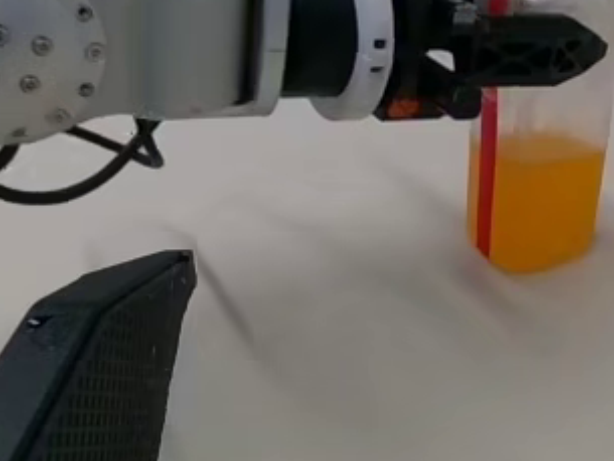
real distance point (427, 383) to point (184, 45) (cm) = 15.4
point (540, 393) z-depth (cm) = 29.5
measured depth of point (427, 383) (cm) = 30.4
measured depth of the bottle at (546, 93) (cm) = 31.3
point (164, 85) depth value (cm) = 25.3
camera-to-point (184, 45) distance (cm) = 24.8
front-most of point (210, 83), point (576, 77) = point (210, 83)
